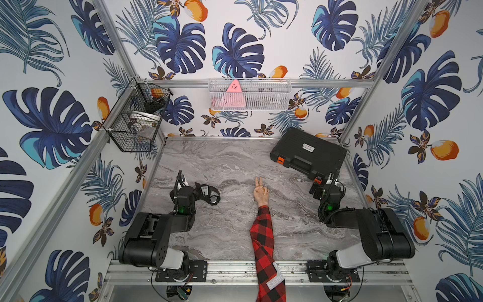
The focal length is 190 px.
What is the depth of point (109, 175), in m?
0.78
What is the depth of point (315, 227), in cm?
87.8
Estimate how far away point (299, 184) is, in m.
1.03
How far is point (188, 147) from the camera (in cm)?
119.6
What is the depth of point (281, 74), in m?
0.94
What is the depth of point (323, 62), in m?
0.89
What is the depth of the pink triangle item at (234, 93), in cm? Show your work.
Endpoints: (234, 79), (234, 107)
Real size ≈ 12.9 cm
Size in the image = 107 − 79 = 28 px
Distance from the camera = focal length × real size / size in the image = 190 × 12.9 / 28 = 87.5 cm
